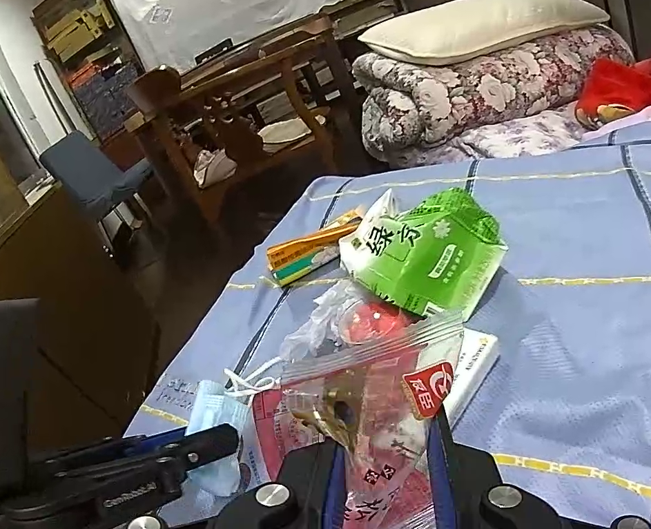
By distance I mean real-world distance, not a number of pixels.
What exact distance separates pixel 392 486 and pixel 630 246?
0.24 m

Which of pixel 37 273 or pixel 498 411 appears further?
pixel 37 273

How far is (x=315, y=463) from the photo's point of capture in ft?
0.30

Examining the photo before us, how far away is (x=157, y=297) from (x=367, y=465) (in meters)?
1.90

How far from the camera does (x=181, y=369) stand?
368 millimetres

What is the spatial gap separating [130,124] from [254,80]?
0.77 meters

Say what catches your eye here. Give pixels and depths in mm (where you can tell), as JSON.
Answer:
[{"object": "clear zip bag", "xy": [375, 392]}, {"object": "mask", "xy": [213, 413], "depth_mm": 249}]

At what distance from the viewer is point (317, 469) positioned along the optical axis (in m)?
0.09

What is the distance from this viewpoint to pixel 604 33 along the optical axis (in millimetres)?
945

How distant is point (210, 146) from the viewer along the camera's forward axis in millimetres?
1507

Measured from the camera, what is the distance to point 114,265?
4.303 feet

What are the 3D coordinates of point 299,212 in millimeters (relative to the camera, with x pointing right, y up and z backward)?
(-32, 63, -515)

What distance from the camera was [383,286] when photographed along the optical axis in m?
0.26

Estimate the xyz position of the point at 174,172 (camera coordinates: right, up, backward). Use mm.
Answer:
(-647, 396, -1702)

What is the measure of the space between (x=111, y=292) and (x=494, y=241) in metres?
1.24

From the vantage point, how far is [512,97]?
3.042ft

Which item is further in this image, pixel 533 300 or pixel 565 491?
pixel 533 300

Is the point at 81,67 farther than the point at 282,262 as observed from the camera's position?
Yes
